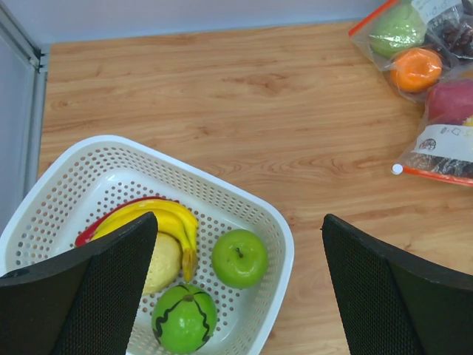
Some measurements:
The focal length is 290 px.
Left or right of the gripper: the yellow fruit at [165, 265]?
Left, as far as I can tell.

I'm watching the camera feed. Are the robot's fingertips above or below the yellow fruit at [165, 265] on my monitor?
The robot's fingertips appear above the yellow fruit at [165, 265] in the image.

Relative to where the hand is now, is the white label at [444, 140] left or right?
Right for the white label at [444, 140].

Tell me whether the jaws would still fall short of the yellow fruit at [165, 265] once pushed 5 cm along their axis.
Yep

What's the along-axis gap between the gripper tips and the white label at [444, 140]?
The white label at [444, 140]: 0.254 m.

